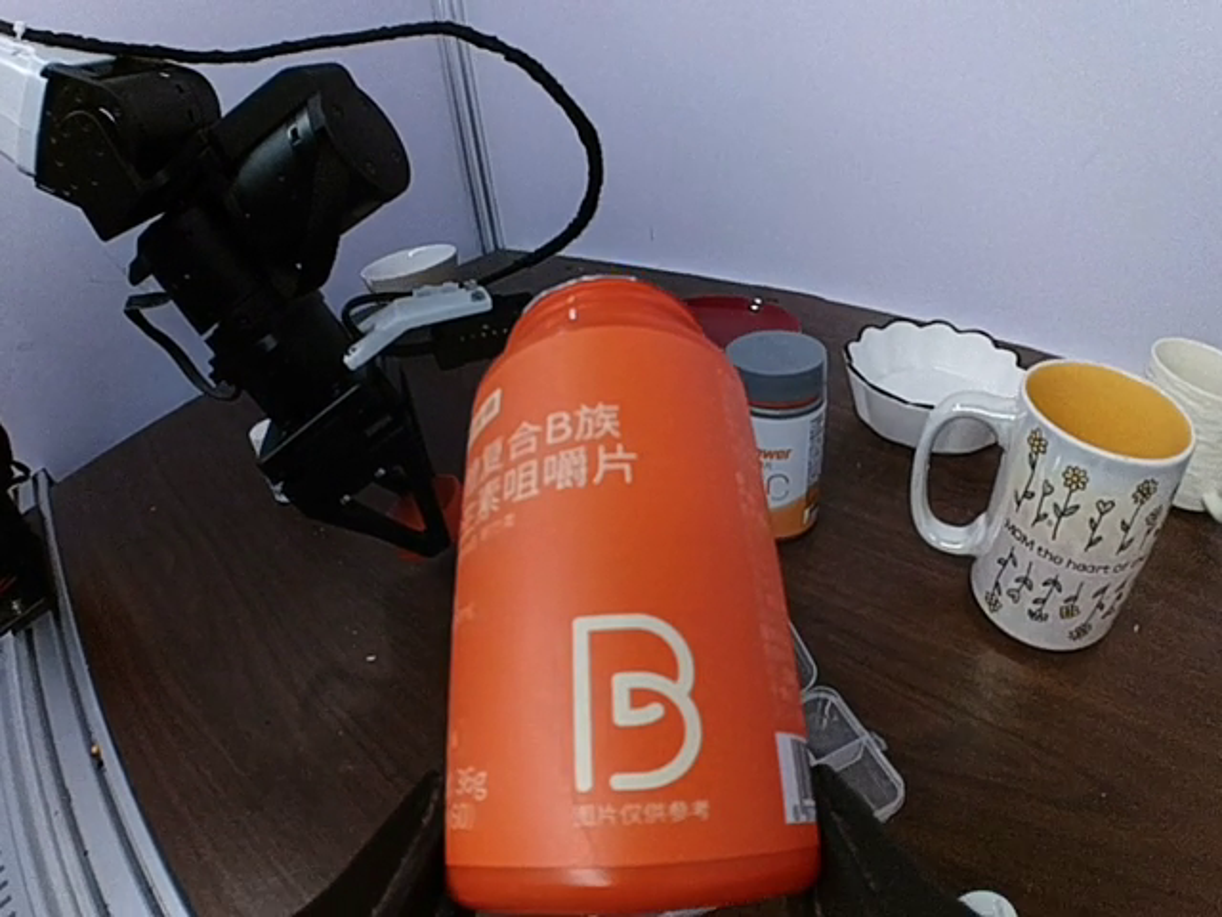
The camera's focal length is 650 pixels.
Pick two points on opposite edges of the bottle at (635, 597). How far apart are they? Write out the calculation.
Real size ≈ 4.6 cm
Edge pixels: (455, 597), (783, 597)
Apparent size = 783 − 455 = 328 px
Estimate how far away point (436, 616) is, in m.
0.339
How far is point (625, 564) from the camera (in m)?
0.078
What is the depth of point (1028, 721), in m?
0.235
